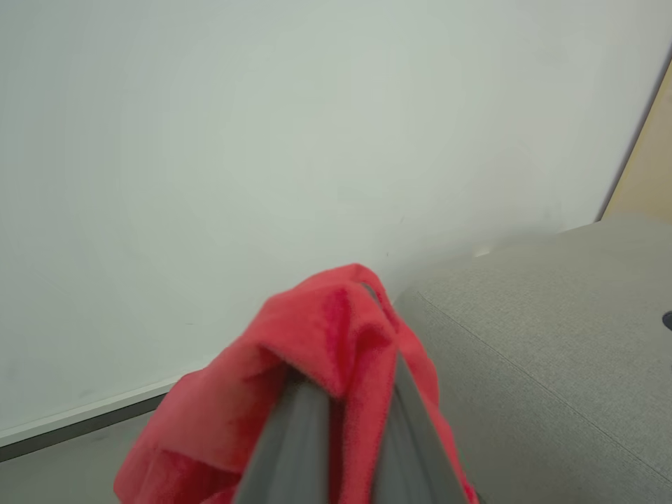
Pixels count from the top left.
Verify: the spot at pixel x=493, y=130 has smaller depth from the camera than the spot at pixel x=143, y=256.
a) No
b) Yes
a
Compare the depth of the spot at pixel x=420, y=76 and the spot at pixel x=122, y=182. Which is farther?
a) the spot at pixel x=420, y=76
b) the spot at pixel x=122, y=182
a
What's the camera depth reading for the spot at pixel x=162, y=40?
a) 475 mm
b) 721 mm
a
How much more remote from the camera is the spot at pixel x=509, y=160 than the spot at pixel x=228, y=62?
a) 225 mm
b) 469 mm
b
